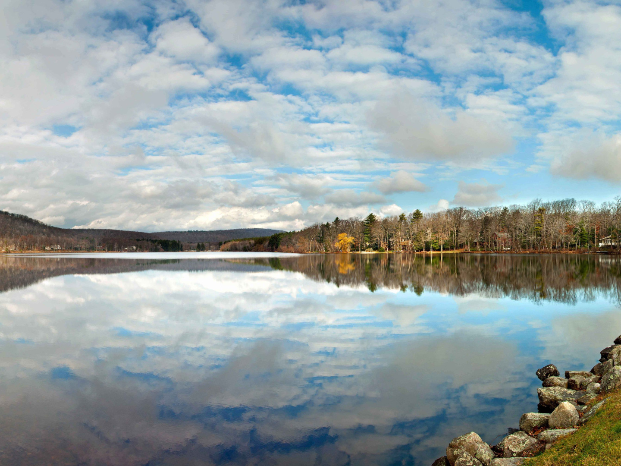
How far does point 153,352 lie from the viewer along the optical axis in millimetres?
11632

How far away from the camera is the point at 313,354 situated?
11561mm

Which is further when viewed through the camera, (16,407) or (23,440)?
(16,407)

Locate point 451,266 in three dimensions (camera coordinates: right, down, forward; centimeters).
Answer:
(1637, 401, 5018)

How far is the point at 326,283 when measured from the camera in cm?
3099

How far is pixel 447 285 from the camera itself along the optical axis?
28695mm

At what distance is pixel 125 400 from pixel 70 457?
2090mm

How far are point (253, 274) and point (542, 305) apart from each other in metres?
24.5

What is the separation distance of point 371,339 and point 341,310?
539cm

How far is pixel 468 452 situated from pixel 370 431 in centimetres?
176

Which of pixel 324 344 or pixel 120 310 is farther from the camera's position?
pixel 120 310

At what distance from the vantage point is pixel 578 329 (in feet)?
50.6

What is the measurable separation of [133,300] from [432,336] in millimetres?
15442

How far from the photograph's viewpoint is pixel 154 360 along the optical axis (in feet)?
35.4

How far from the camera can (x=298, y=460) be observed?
20.2 feet

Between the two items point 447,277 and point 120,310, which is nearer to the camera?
point 120,310

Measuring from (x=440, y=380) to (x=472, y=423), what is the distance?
6.63ft

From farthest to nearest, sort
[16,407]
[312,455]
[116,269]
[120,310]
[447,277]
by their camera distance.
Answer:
[116,269] → [447,277] → [120,310] → [16,407] → [312,455]

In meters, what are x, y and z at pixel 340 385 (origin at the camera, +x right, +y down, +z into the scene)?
(0.63, 3.34, 9.16)

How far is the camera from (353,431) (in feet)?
23.4

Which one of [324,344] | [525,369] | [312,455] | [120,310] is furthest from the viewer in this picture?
[120,310]

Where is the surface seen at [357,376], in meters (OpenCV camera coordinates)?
(1.07, 3.34, 9.74)

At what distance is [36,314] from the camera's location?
57.5ft
